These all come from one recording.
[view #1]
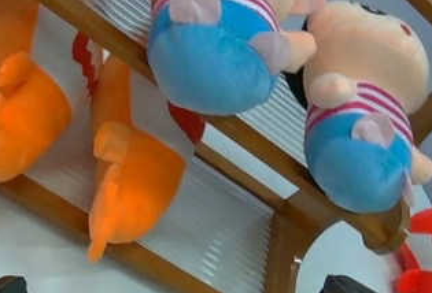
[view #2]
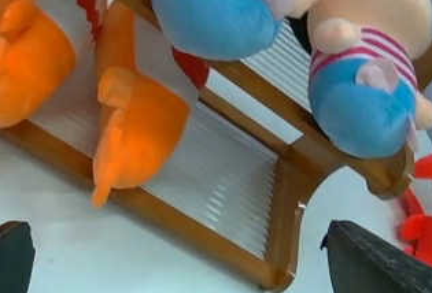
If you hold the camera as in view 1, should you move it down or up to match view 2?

down

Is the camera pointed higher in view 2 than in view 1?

no

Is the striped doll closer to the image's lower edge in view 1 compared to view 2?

yes

